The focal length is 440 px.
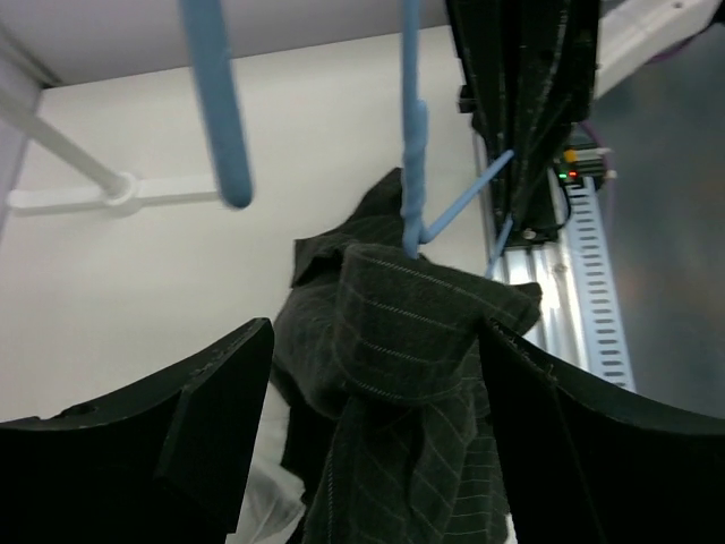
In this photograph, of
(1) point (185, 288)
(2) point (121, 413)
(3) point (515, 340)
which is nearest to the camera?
(2) point (121, 413)

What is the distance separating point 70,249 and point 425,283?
2.195ft

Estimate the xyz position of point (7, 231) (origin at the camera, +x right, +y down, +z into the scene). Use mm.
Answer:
(-545, -62, 660)

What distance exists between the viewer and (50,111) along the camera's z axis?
28.81 inches

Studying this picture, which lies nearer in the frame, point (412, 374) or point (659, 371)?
point (412, 374)

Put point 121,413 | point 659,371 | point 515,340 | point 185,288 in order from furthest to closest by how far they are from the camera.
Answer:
point 185,288 > point 659,371 > point 515,340 > point 121,413

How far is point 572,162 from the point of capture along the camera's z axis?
1.768 feet

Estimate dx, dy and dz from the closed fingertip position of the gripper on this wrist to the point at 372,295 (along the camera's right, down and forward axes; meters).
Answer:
(0.000, -0.013, -0.019)

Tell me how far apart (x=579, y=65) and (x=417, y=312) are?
0.183 m

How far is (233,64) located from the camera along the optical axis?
0.695 metres

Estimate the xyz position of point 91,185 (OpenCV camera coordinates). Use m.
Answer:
(-0.406, -0.128, 0.642)

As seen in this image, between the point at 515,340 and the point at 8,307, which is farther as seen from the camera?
the point at 8,307

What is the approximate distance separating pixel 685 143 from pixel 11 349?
2.953 feet

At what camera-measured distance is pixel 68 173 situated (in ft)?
2.222

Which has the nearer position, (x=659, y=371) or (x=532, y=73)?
(x=532, y=73)

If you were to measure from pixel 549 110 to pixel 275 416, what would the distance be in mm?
409

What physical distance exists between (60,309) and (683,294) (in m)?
0.768

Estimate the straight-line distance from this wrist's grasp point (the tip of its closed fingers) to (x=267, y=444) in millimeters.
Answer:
374

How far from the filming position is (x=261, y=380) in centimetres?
13.8

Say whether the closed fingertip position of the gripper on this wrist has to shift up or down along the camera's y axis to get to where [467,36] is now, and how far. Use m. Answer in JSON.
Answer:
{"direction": "up", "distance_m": 0.135}

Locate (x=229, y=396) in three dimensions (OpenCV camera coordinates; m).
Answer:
(-0.034, 0.030, 0.109)

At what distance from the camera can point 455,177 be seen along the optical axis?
1.838 ft

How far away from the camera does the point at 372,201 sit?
54.3cm

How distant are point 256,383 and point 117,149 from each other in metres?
0.687

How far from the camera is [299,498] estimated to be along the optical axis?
41.6 cm

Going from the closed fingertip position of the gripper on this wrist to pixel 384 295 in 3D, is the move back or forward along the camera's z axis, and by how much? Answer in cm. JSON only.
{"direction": "back", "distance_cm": 1.9}

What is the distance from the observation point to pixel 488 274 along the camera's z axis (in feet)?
1.666
